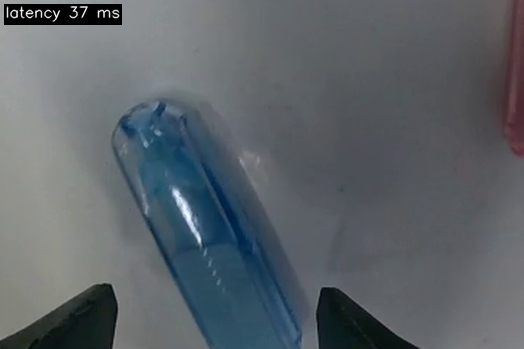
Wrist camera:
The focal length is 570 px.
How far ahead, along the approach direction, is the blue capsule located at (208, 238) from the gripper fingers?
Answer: 0.9 cm.
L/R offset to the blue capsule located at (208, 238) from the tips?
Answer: Left: 0.1 cm.
